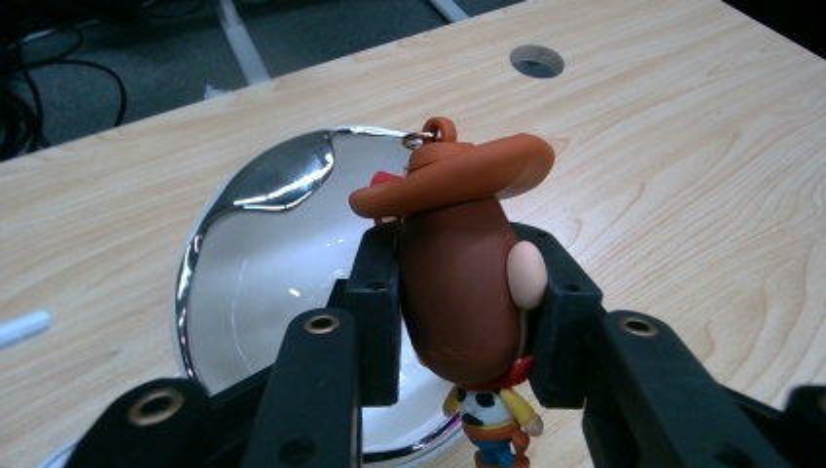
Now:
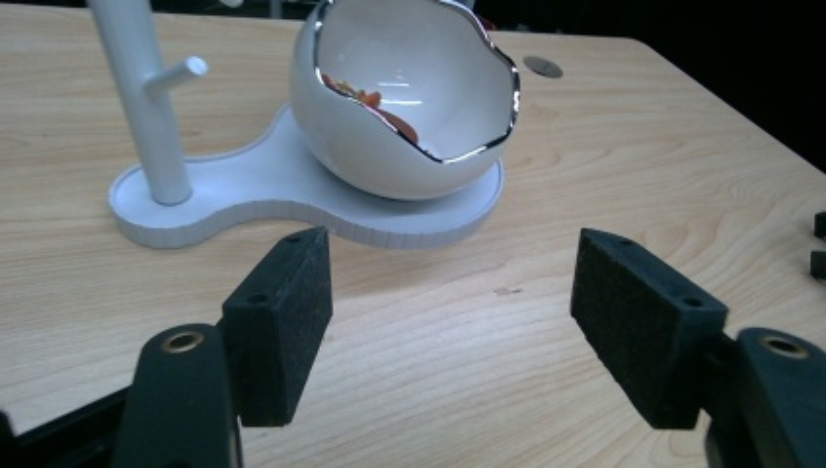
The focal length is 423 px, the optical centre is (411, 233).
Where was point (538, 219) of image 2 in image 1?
hidden
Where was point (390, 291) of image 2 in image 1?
out of view
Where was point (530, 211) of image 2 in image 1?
hidden
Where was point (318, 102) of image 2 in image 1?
hidden
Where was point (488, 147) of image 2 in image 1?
hidden
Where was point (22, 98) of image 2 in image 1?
out of view
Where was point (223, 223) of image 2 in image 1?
out of view
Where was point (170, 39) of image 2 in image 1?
[61, 193]
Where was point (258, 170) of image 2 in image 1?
hidden
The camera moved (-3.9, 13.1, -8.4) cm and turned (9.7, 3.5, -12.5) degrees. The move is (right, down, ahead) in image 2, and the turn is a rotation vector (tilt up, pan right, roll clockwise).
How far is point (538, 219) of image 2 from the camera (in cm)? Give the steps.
In image 1: hidden, so can't triangulate
Estimated depth ≈ 30.9 cm
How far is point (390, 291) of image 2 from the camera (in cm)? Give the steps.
In image 1: out of view, so can't triangulate
Estimated depth ≈ 23.9 cm
